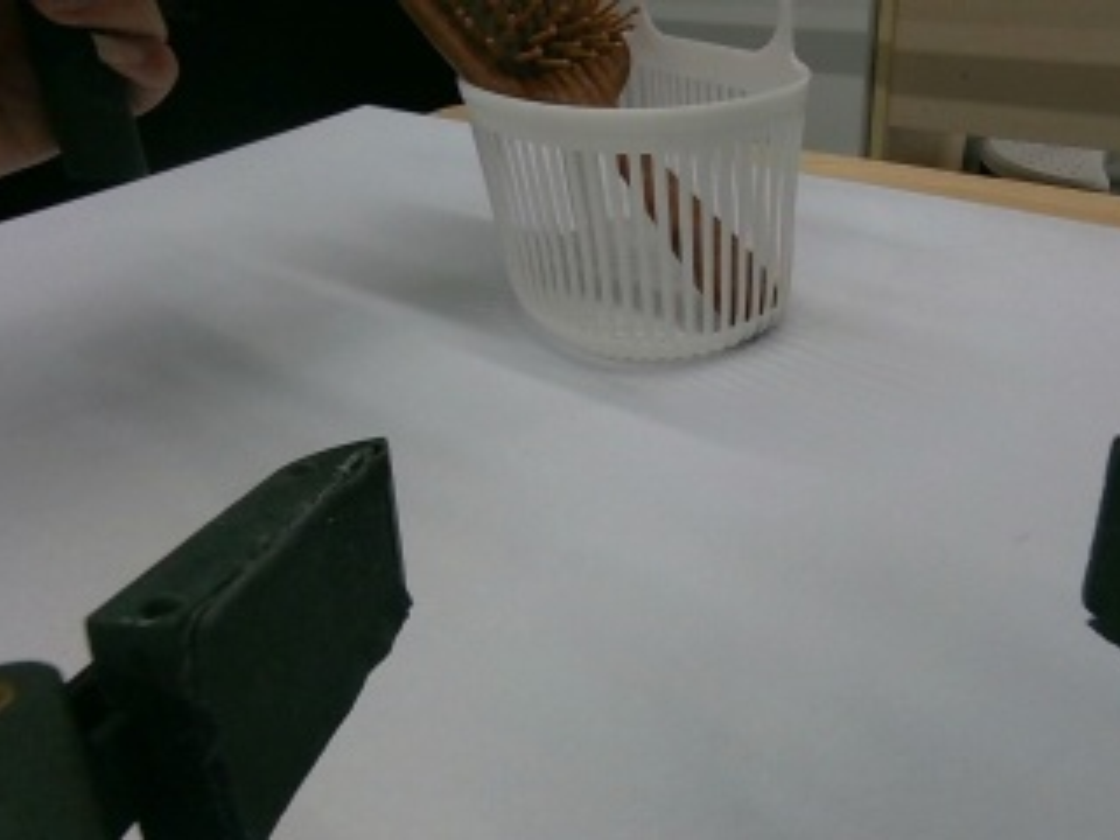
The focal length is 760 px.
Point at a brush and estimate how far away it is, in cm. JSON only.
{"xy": [523, 43], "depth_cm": 27.6}
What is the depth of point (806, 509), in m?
0.23
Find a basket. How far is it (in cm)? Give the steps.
Position in the image: (638, 225)
Endpoints: (498, 227), (800, 152)
Apparent size = sqrt((800 - 498)^2 + (227 - 152)^2) = 311 px
Actual size: about 11.7 cm
Depth = focal length * actual size / apparent size = 760 * 11.7 / 311 = 28.6 cm
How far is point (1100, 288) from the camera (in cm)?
31.9
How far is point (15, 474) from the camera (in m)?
0.27
